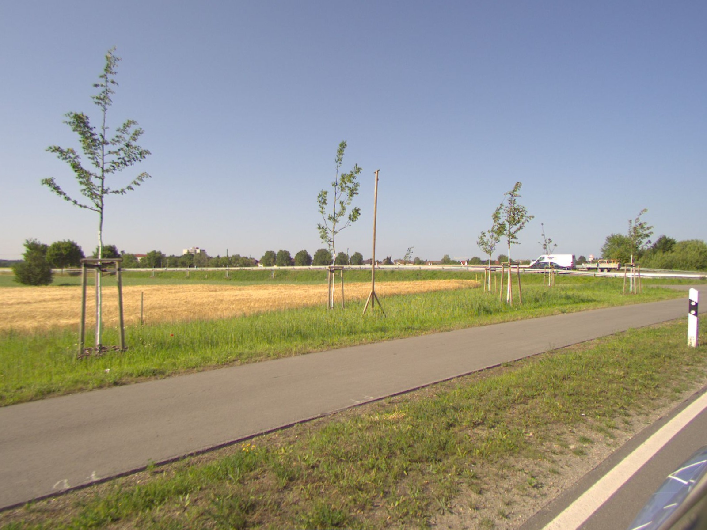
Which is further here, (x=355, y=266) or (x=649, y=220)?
(x=355, y=266)

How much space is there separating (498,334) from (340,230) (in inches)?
357

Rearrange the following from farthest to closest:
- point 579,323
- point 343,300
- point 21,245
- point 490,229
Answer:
point 21,245
point 490,229
point 343,300
point 579,323

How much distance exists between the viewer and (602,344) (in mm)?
8661

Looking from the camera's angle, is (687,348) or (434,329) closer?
(687,348)

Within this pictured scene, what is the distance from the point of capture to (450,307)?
15819 millimetres

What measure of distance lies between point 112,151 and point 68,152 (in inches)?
38.6

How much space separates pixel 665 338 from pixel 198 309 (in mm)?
14266

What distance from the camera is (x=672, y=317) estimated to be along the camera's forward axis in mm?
13828

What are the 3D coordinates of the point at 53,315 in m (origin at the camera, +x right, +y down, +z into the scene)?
(-10.07, 1.63, 14.25)

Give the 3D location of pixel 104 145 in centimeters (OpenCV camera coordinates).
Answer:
(-490, -226, 835)

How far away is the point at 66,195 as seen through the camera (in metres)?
7.84

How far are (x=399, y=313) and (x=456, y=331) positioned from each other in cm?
330

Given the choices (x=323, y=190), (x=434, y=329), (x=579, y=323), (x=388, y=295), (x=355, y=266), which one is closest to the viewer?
(x=434, y=329)

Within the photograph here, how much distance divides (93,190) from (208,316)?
880 centimetres

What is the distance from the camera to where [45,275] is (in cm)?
5889

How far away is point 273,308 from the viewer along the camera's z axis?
18.6m

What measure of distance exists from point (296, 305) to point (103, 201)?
11410mm

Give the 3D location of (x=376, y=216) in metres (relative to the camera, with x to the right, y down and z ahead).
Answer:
(0.69, -1.46, 13.70)

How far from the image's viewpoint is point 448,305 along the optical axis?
15.6m

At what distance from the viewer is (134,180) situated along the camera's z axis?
8.35 meters

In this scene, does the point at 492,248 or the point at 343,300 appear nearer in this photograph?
the point at 343,300

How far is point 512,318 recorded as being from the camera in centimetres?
1377
